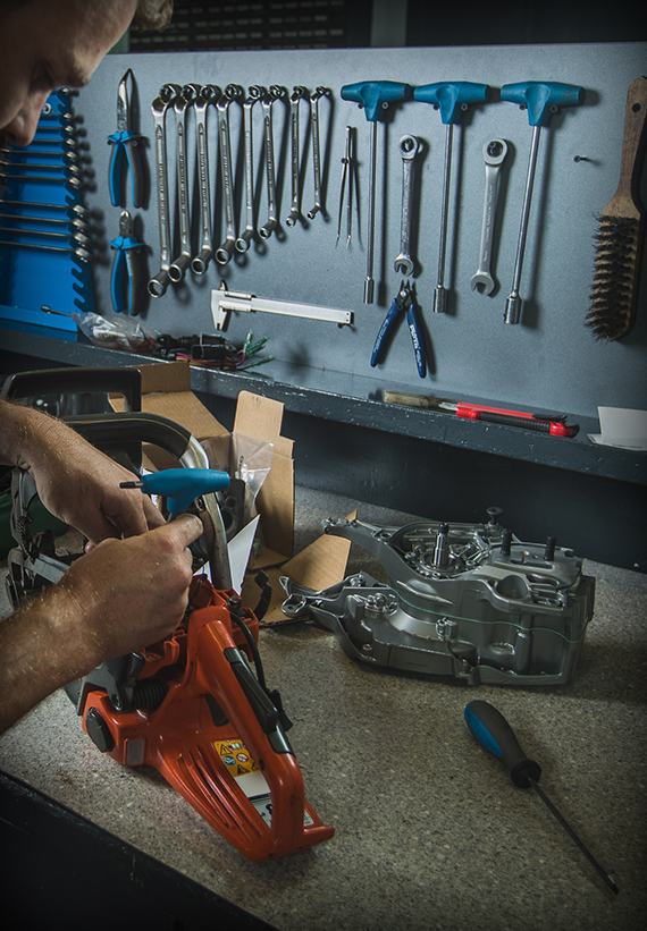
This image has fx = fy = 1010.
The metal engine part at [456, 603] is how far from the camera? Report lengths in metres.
0.874 metres.

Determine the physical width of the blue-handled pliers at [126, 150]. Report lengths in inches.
1.6 inches.

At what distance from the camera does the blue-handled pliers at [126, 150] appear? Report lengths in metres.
1.346 metres.

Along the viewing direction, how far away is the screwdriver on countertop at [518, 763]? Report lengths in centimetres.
76.8 centimetres.

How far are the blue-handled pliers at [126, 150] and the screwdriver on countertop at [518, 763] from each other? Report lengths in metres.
0.959 metres.

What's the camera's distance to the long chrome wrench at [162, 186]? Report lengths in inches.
52.2 inches.

